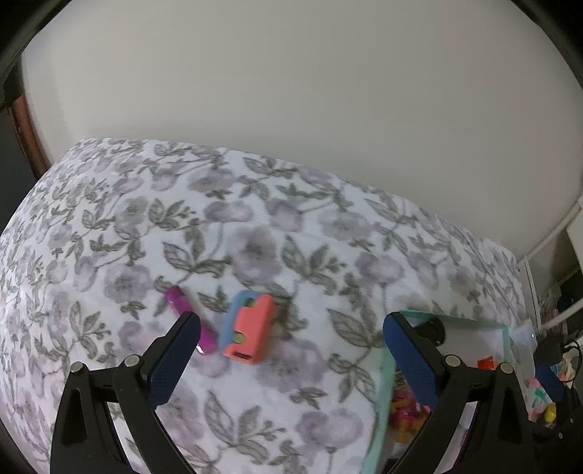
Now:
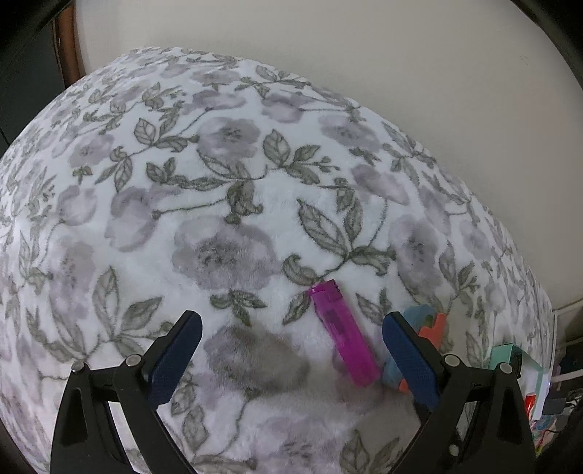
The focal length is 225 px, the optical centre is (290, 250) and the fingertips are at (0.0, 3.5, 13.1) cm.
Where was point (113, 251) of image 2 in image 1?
[77, 292]
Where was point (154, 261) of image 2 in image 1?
[95, 294]
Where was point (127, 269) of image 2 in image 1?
[84, 300]
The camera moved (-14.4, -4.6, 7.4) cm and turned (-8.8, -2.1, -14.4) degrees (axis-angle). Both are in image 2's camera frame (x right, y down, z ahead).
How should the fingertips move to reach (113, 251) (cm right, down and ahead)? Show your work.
In image 1: (77, 292)
Lens distortion: too large to triangulate
Depth ~ 12.8 cm
Right of the camera ~ -13.1 cm
Down from the camera ~ 0.0 cm
Offset = (right, down, depth) - fingertips = (-13.1, 0.0, 12.8) - (0.0, 3.5, 13.1) = (-13.1, -3.5, -0.3) cm
If I closed now, would that point be between the fingertips? no
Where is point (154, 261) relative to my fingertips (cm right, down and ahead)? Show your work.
In image 1: (95, 294)
Lens distortion: too large to triangulate
Depth ~ 13.3 cm
Right of the camera ~ -9.3 cm
Down from the camera ~ 0.8 cm
Offset = (right, down, depth) - fingertips = (-9.3, 0.8, 13.3) - (0.0, 3.5, 13.1) = (-9.3, -2.7, 0.2) cm
If I closed now, would that point be between the fingertips? no
